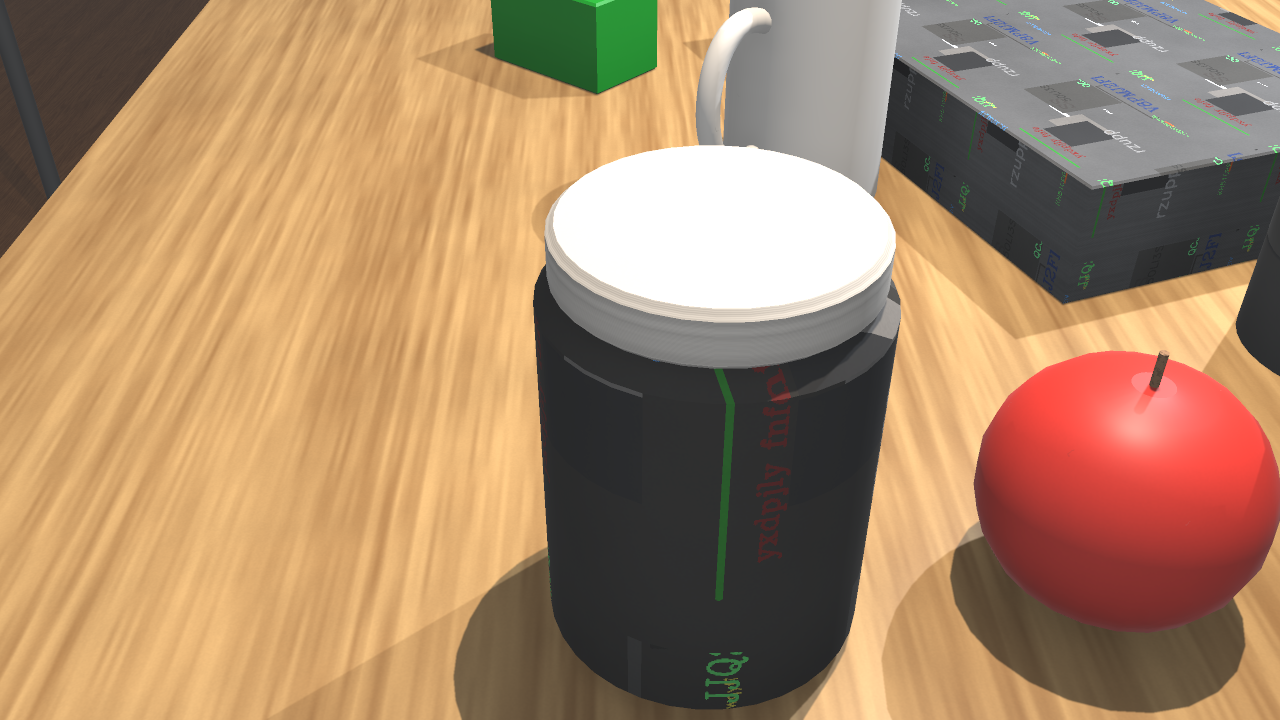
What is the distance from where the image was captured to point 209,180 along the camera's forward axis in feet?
1.818

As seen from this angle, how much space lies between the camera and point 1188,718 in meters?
0.308

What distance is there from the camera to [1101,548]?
29.4 centimetres

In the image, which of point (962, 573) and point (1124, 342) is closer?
point (962, 573)

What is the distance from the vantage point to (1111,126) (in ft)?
1.582

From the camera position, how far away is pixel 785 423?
250 millimetres

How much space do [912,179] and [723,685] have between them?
323 mm

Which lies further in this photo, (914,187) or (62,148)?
(62,148)

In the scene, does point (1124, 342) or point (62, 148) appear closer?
point (1124, 342)

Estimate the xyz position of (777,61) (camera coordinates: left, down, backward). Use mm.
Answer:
(-57, -123, -487)

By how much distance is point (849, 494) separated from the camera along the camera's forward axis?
277mm

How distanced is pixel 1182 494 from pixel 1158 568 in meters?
0.019

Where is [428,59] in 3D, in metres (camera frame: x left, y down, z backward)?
(0.121, -0.172, -0.677)

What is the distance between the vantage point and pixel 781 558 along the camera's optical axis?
275mm

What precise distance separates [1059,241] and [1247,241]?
0.091 meters

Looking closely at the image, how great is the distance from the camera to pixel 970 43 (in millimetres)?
557

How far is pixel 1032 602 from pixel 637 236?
169mm
